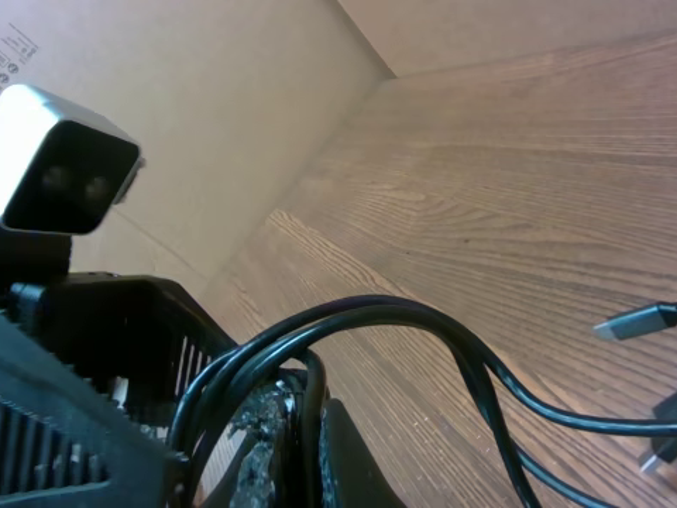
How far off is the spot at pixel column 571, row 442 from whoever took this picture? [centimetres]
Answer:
30.5
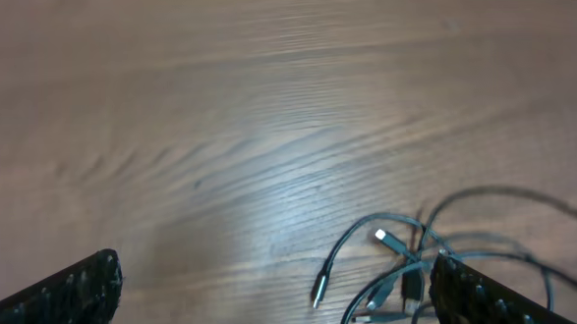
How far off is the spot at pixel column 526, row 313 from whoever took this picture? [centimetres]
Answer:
6.4
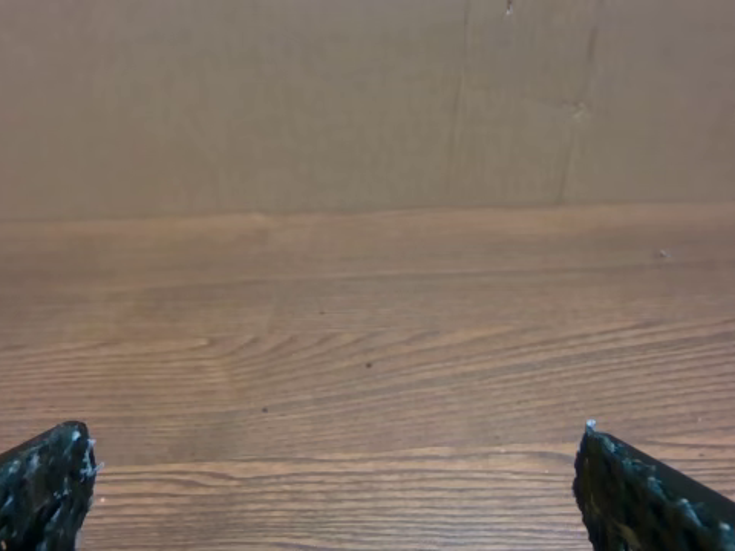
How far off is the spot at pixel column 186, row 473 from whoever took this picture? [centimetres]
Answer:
28.5
